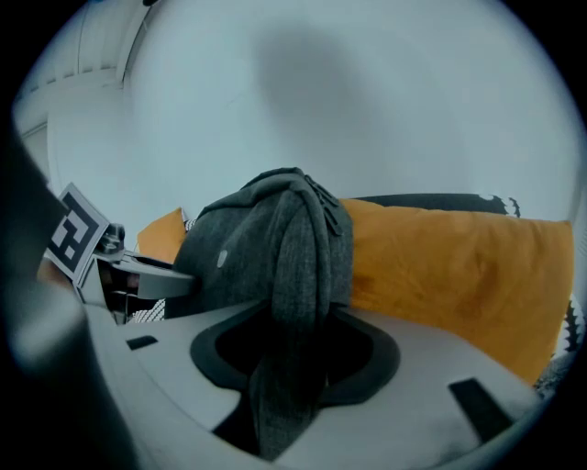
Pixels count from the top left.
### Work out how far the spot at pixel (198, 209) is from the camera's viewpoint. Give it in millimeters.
Close to 684 millimeters.

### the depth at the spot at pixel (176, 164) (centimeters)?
Roughly 58.3 centimeters.

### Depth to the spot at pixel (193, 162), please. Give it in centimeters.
52.1 centimeters or so.

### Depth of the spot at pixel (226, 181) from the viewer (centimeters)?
Somewhere near 49.0 centimeters.

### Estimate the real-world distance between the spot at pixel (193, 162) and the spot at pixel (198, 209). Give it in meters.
That's roughly 0.263 meters.

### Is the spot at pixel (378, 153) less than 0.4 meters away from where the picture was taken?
Yep.

